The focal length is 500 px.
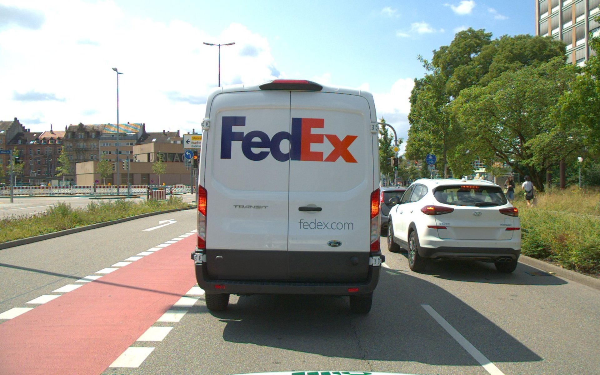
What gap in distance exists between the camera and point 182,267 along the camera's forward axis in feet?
30.0

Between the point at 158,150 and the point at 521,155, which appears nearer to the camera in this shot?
the point at 521,155

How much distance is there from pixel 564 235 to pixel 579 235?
1.57 ft

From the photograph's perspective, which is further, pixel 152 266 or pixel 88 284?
pixel 152 266

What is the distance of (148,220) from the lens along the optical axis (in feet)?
64.1

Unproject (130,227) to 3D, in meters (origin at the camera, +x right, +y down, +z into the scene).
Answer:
(-5.78, 1.35, 16.74)

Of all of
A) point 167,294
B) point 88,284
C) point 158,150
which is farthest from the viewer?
point 158,150

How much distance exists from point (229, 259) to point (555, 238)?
738cm

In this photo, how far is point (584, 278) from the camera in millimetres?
8360

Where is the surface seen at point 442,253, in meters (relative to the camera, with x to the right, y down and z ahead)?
(2.33, 1.12, 8.52)

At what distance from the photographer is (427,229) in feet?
28.6

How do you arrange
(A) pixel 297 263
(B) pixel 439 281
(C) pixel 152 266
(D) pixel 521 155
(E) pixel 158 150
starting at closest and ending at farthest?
1. (A) pixel 297 263
2. (B) pixel 439 281
3. (C) pixel 152 266
4. (D) pixel 521 155
5. (E) pixel 158 150

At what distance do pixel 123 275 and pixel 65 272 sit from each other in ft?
3.38

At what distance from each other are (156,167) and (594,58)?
64.0 metres

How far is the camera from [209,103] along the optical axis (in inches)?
209

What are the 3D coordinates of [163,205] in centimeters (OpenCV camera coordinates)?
(-744, 104, 2649)

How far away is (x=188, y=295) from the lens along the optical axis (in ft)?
22.4

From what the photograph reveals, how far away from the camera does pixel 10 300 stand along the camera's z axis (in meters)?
6.50

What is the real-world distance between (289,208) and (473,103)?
2760cm

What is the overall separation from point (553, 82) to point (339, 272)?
29.5m

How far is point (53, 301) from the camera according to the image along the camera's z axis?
640cm

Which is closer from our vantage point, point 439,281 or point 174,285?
point 174,285

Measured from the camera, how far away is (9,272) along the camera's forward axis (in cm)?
826
